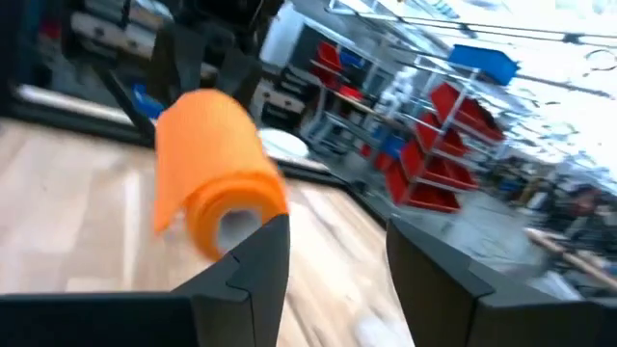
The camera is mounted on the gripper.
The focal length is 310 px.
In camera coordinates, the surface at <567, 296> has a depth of 34 centimetres.
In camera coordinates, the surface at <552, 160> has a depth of 389 centimetres.
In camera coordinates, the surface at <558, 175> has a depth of 383 centimetres.
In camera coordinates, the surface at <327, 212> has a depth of 68 centimetres.
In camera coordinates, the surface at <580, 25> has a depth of 348 centimetres.
